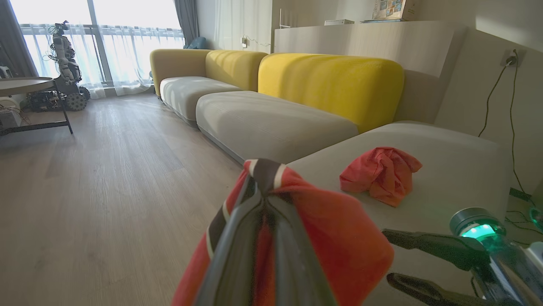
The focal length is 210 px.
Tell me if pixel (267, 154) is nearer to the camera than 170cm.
Yes.
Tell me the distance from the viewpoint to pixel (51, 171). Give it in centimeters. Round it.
121cm.
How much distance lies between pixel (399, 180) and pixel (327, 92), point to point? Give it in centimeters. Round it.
94cm.
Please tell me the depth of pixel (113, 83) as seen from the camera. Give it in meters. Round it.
3.11m.
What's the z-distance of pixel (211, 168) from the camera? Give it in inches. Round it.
51in.
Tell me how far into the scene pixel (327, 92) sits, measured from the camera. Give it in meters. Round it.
1.33m.
